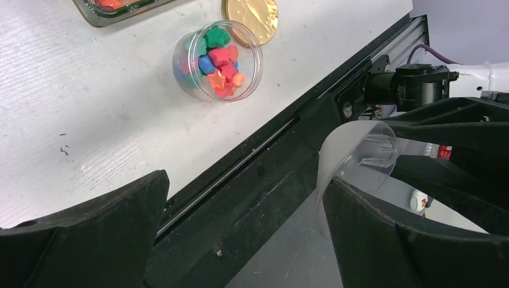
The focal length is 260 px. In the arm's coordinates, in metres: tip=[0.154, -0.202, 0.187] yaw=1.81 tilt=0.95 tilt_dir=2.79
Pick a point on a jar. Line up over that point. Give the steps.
Jar: pixel (193, 82)
Where the gripper would land: (150, 143)
Offset right in the picture ≈ 0.030 m
Offset up in the picture ≈ 0.066 m
Picture right, in the arm's axes = (cos(yaw), sin(yaw)) = (cos(1.81), sin(1.81)) = (-0.237, 0.972)
Picture up, in the arm's axes = (-sin(yaw), cos(yaw)) = (-0.972, -0.237)
Move = offset right × picture right + offset up × picture up = 0.030 × (-0.237, 0.972) + 0.066 × (-0.972, -0.237) = (-0.071, 0.014) m
New position = tip + move = (0.154, -0.202) + (-0.071, 0.014) = (0.083, -0.188) m
Length of the move = √((-0.071)² + 0.014²) = 0.072 m
Lined up to begin with (within 0.02 m)? 0.072 ≥ 0.02, so no
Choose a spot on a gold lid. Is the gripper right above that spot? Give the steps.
Gold lid: pixel (248, 16)
Where the gripper would land: (150, 143)
Offset right in the picture ≈ 0.123 m
Offset up in the picture ≈ 0.156 m
Picture right, in the arm's axes = (cos(yaw), sin(yaw)) = (cos(1.81), sin(1.81)) = (-0.237, 0.972)
Picture up, in the arm's axes = (-sin(yaw), cos(yaw)) = (-0.972, -0.237)
Move = offset right × picture right + offset up × picture up = 0.123 × (-0.237, 0.972) + 0.156 × (-0.972, -0.237) = (-0.181, 0.083) m
New position = tip + move = (0.154, -0.202) + (-0.181, 0.083) = (-0.027, -0.119) m
Length of the move = √((-0.181)² + 0.083²) = 0.199 m
Lined up (within 0.02 m)? 0.199 ≥ 0.02, so no
